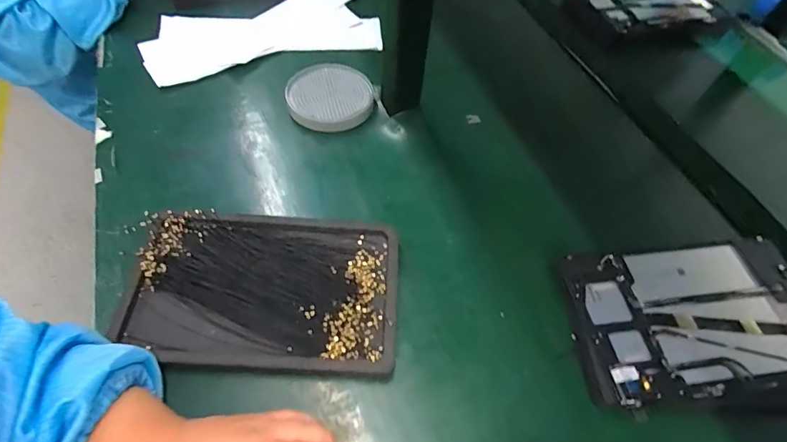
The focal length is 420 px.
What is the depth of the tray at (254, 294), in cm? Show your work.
Opposite edges: (112, 323), (395, 341)
Physical span ~ 27.1 cm
Apparent span = sqrt((395 - 112)**2 + (341 - 323)**2) = 284 px
Distance from the camera = focal length * physical span / apparent span = 420 * 27.1 / 284 = 40.1 cm
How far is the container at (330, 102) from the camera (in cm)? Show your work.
Opposite edges: (284, 97), (375, 97)
Physical span ~ 12.1 cm
Apparent span = 375 - 284 = 91 px
Distance from the camera = focal length * physical span / apparent span = 420 * 12.1 / 91 = 55.8 cm
